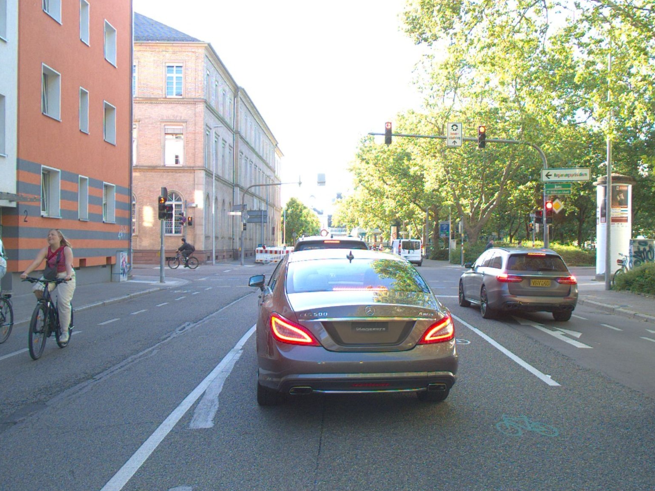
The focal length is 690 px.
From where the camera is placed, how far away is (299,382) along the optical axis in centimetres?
560

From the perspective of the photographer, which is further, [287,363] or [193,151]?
[193,151]

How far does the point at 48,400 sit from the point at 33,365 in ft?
7.43

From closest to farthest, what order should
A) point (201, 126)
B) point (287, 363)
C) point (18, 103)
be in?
point (287, 363) < point (18, 103) < point (201, 126)

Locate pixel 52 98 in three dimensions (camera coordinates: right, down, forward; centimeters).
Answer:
(-817, -419, 2076)

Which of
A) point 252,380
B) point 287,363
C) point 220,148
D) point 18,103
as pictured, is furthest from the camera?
point 220,148

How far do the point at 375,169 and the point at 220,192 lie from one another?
24.6 metres

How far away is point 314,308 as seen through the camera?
225 inches

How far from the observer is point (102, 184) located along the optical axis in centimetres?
2427

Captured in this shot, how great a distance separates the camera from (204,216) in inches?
1756

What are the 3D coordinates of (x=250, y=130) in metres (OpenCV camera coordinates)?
(-7.21, -10.29, 64.24)

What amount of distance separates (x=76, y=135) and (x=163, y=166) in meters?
22.7

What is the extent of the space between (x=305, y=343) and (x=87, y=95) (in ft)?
64.8

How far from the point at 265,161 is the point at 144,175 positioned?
31608 millimetres

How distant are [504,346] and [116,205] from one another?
19.0m

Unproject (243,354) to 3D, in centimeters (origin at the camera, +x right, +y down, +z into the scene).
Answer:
(-115, 144, 952)

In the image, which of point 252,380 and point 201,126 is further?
point 201,126

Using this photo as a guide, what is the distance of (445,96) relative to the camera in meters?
50.0

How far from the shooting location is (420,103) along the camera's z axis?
155 feet

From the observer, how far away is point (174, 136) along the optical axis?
44.8 meters

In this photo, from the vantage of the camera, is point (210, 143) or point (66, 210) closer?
point (66, 210)

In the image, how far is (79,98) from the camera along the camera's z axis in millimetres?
22196

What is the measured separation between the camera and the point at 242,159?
59687 mm
